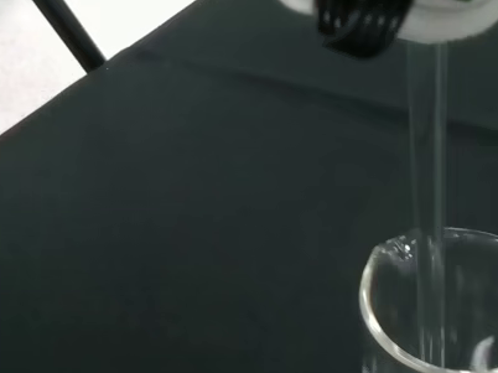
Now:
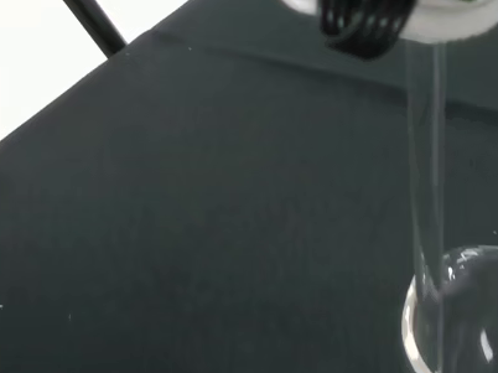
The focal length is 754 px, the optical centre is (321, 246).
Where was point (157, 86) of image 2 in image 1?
[136, 98]
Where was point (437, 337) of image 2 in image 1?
[395, 312]
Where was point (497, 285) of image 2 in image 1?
[449, 264]
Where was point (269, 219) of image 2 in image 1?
[242, 220]
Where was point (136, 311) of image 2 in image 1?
[113, 304]
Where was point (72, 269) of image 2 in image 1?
[51, 266]
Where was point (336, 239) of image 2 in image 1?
[306, 238]
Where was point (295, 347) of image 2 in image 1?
[265, 336]
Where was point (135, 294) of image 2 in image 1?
[112, 288]
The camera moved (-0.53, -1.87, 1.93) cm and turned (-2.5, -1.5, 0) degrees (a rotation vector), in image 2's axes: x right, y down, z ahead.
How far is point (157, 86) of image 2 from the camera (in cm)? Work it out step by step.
In image 1: (136, 98)
Lens distortion: small
Corrected for the turn = (136, 98) rotated by (2.5, 1.5, 0) degrees = (155, 65)
Parallax in y = 65 - 86 = -21 px
Pixels from centre = 65 - 246 = -181 px
Depth = (focal length * move down - pixels from centre * move ahead) / parallax = (754 * (-1.87) - (-181) * 1.93) / (-21) = (-1409.98 - (-349.33)) / (-21) = -1060.65 / (-21) = 50.5 cm
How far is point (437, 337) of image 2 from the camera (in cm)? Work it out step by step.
In image 1: (395, 312)
Lens distortion: small
Corrected for the turn = (395, 312) rotated by (2.5, 1.5, 0) degrees = (415, 279)
Parallax in y = 279 - 337 = -58 px
Pixels from centre = 279 - 246 = 33 px
Depth = (focal length * move down - pixels from centre * move ahead) / parallax = (754 * (-1.87) - 33 * 1.93) / (-58) = (-1409.98 - 63.69) / (-58) = -1473.67 / (-58) = 25.4 cm
